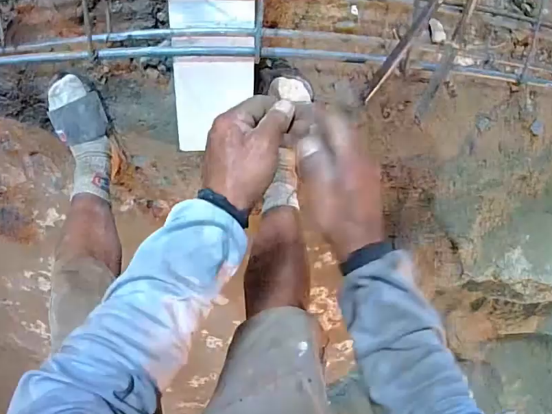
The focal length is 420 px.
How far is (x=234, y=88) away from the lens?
0.52 m

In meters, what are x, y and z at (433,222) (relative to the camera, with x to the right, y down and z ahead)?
(0.366, 0.037, 0.932)

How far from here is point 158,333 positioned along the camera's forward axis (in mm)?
307

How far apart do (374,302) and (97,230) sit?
1.494 feet

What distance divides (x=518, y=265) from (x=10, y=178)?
123.3cm

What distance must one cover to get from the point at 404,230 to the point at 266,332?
0.50 m

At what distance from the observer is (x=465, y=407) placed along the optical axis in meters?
0.31

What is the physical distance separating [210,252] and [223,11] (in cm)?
28.7

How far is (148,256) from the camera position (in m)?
0.33

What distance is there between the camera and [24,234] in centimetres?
93.7

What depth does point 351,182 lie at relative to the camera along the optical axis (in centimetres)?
37.2

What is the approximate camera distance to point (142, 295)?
307mm

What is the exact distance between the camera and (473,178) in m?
0.89

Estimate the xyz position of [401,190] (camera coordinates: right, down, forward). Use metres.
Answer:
(0.281, -0.033, 0.911)

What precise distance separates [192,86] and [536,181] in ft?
2.83

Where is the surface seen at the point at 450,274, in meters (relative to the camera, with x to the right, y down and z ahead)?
(0.441, 0.170, 0.986)

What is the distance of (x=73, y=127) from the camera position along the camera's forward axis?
685mm
